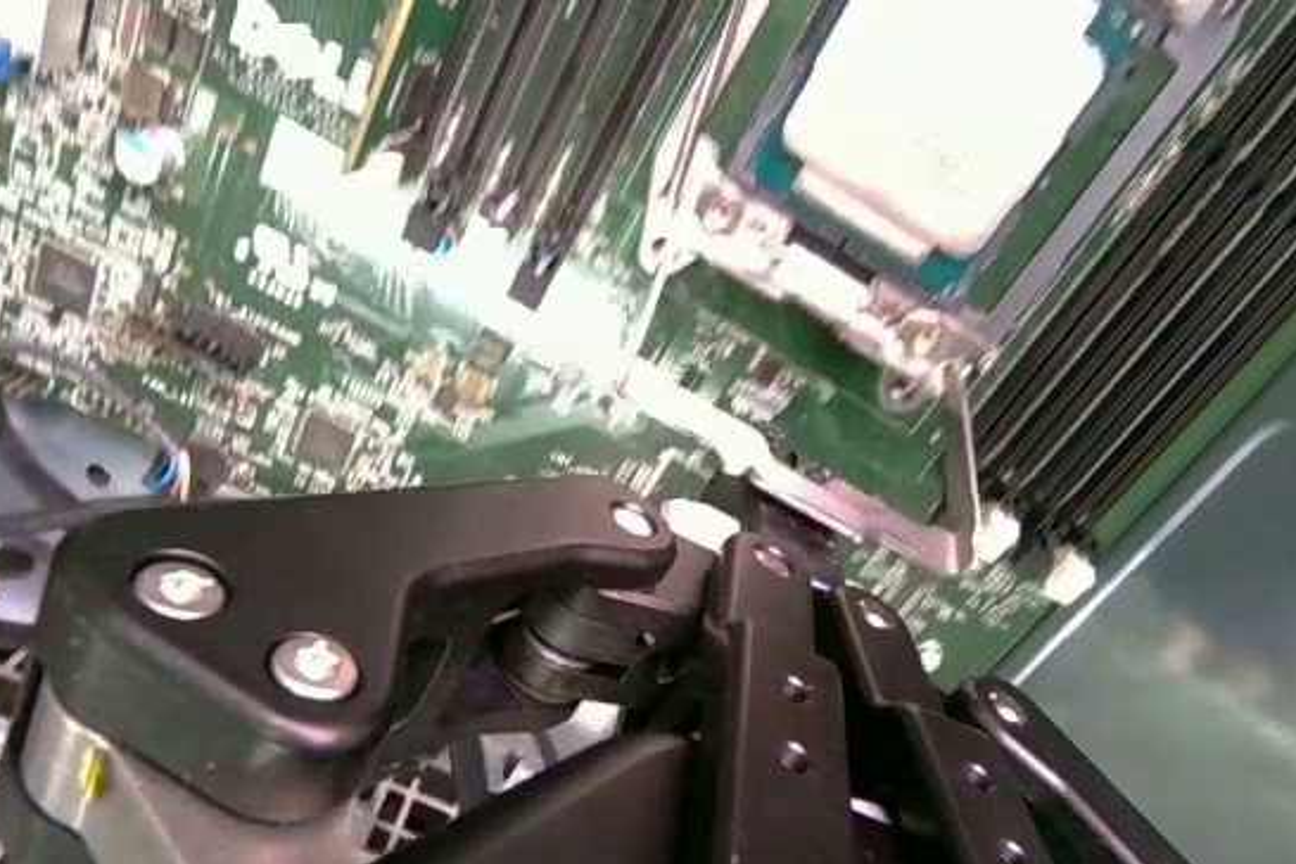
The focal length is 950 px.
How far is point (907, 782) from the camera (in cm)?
9.4
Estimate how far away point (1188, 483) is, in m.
0.200
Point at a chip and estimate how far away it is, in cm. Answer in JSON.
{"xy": [62, 283], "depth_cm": 18.9}
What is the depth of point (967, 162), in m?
0.163
